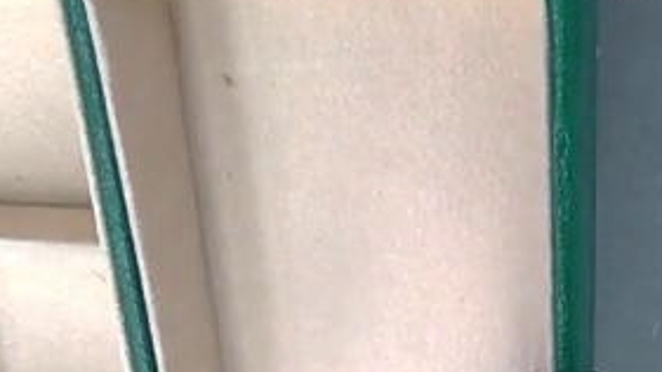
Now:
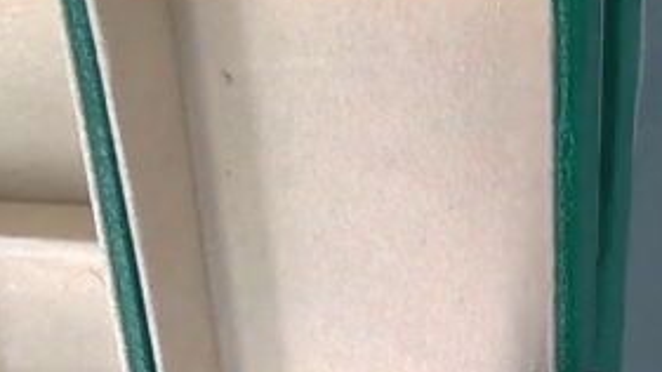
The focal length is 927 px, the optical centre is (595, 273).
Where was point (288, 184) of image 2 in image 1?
moved
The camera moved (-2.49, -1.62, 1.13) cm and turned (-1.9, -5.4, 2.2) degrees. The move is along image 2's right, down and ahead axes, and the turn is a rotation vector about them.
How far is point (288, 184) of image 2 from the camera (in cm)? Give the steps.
In image 1: it moved, so can't triangulate
Depth: about 14.5 cm
